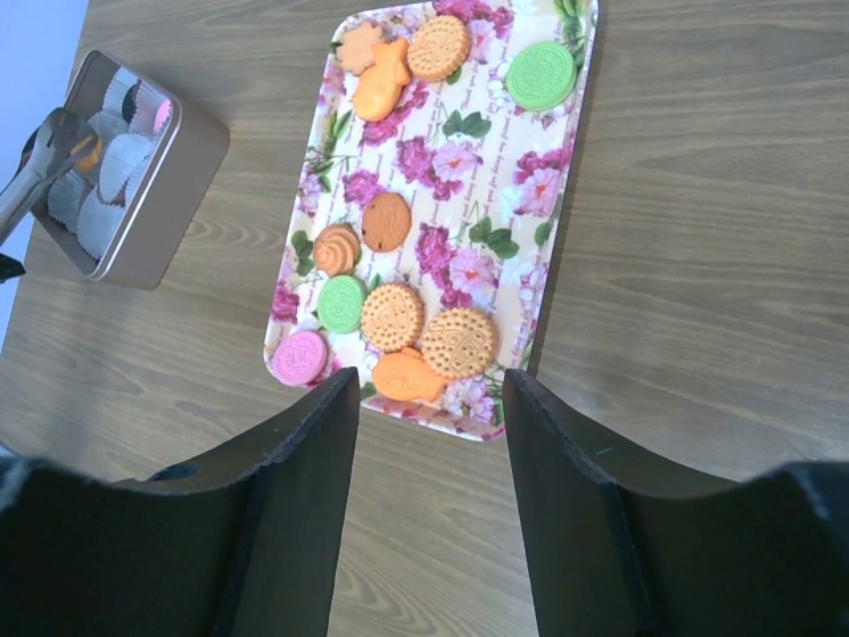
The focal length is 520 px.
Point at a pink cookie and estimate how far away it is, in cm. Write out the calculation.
Location: (301, 354)
Opposite edges: (279, 379), (320, 337)
Size in the image = sqrt((320 - 279)^2 + (379 - 337)^2) = 59 px
Physical size: about 4.3 cm
Depth = focal length * physical size / size in the image = 520 * 4.3 / 59 = 37.9 cm
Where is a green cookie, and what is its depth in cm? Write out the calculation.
Location: (540, 76)
Opposite edges: (516, 102), (567, 50)
Size in the image = sqrt((567 - 516)^2 + (102 - 50)^2) = 73 px
Physical size: about 4.3 cm
Depth = focal length * physical size / size in the image = 520 * 4.3 / 73 = 30.6 cm
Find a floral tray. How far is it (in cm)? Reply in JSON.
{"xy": [479, 166], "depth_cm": 35.0}
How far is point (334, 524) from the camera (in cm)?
11.3
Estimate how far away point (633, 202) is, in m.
0.305
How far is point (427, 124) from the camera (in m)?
0.373
